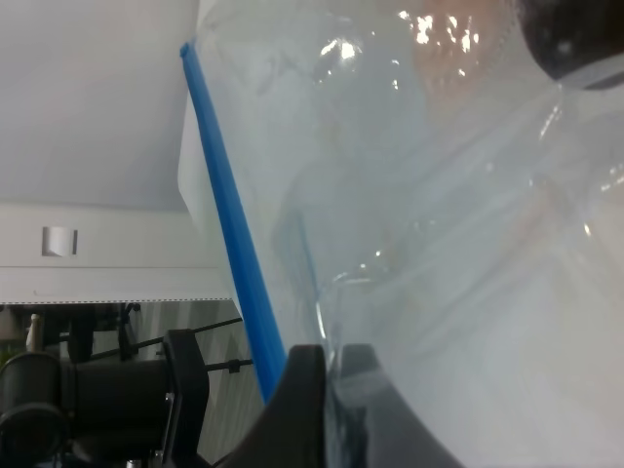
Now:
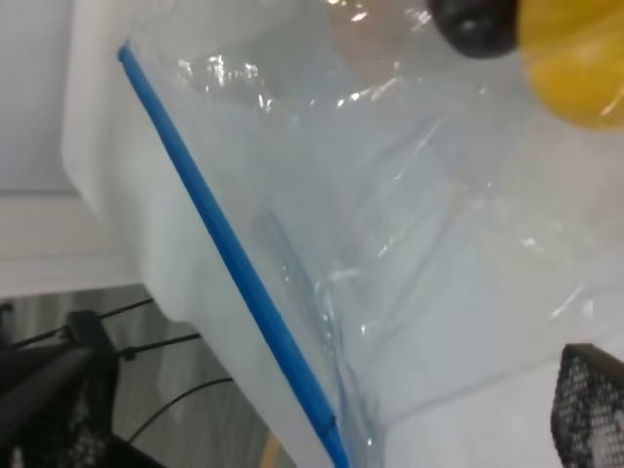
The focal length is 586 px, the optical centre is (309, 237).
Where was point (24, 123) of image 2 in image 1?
[147, 143]
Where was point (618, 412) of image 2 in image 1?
on the gripper
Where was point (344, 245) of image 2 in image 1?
[430, 297]
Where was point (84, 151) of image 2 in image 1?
[196, 173]
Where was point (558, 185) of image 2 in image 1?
out of view
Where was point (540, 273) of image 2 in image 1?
out of view
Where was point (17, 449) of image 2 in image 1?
on the gripper
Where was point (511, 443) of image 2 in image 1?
out of view
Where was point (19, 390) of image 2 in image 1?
on the gripper
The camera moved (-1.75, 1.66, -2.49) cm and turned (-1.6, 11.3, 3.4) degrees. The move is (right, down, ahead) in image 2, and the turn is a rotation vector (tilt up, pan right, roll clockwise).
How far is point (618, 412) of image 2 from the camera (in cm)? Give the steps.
In image 1: it moves with the camera, so can't triangulate
Estimated depth ≈ 9.8 cm
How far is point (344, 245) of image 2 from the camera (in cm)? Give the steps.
In image 1: (430, 297)
Lens distortion: small
With the camera's turn undone = (430, 297) rotated by (1.6, -11.3, -3.4) degrees = (315, 276)
Disparity in y = 276 - 245 = 31 px
Pixels from centre = 276 - 237 = 39 px
Depth = (focal length · move down - pixels from centre · move ahead) / disparity = (586 · 1.66 - 39 · (-2.49)) / 31 = (972.76 - (-97.11)) / 31 = 1069.87 / 31 = 34.5 cm
